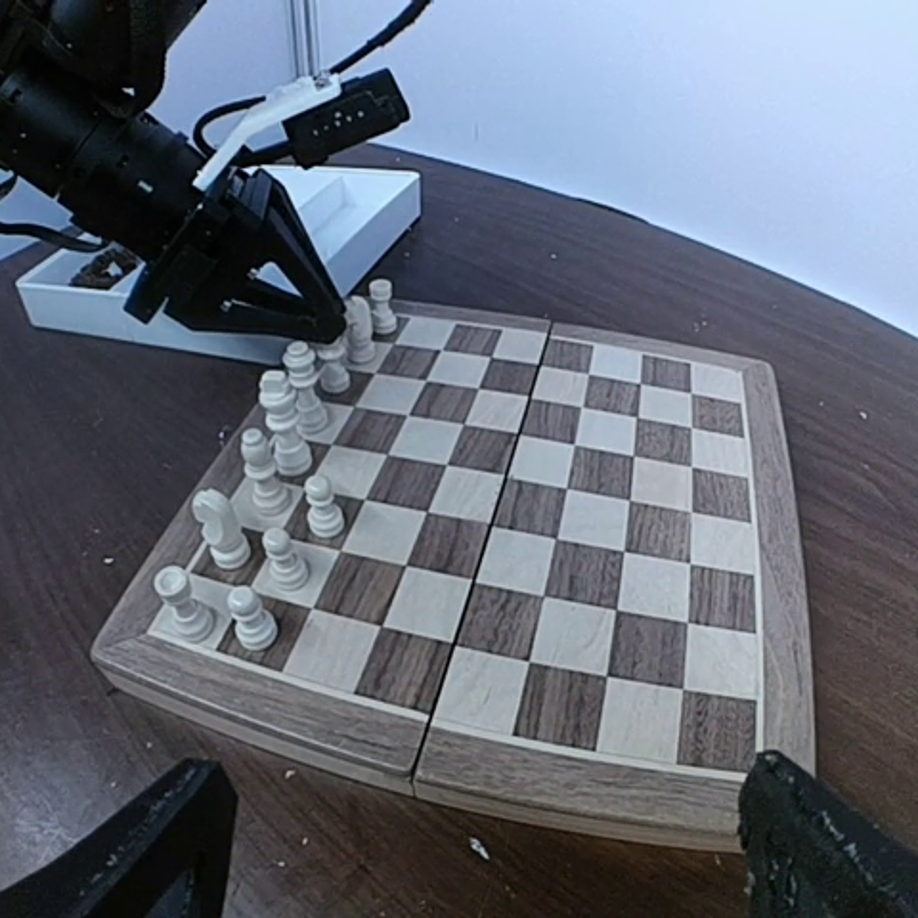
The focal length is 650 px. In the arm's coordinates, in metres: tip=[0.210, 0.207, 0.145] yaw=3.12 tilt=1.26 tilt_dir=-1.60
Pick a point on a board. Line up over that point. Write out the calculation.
Board: pixel (546, 630)
Going straight down, the gripper lands at: (479, 915)
Error right in the image ≈ 0.027 m
Error up in the image ≈ 0.105 m
Image right, in the arm's axes = (cos(yaw), sin(yaw)) = (cos(3.12), sin(3.12)) = (-1.000, 0.022)
Image up, in the arm's axes = (-sin(yaw), cos(yaw)) = (-0.022, -1.000)
Move = error right × image right + error up × image up = 0.027 × (-1.000, 0.022) + 0.105 × (-0.022, -1.000) = (-0.029, -0.104) m
Goal = tip + move = (0.210, 0.207) + (-0.029, -0.104) = (0.181, 0.103) m
Length of the move = √((-0.029)² + (-0.104)²) = 0.108 m
Lined up to begin with (within 0.02 m)? 0.108 ≥ 0.02, so no
